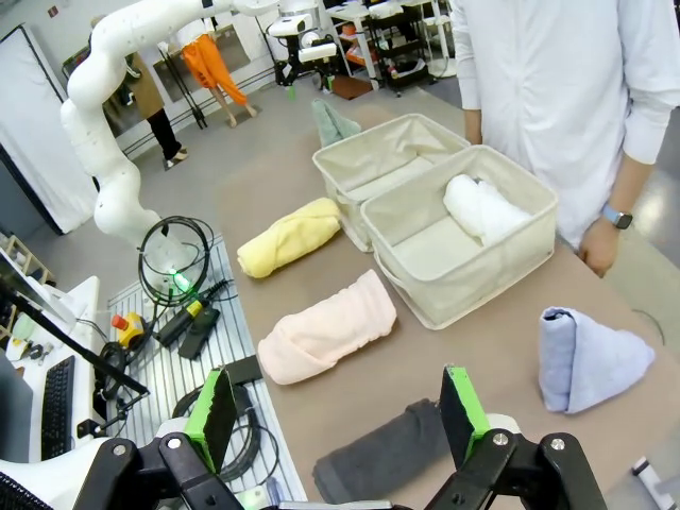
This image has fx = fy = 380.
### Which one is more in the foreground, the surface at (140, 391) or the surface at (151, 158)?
The surface at (140, 391)

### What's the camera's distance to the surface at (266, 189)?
103.5 centimetres

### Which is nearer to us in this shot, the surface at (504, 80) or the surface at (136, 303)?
The surface at (504, 80)

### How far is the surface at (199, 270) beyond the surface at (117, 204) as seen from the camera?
27.0 centimetres

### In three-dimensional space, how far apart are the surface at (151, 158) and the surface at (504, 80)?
403.9 centimetres

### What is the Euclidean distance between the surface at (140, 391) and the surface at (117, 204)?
44.2 centimetres

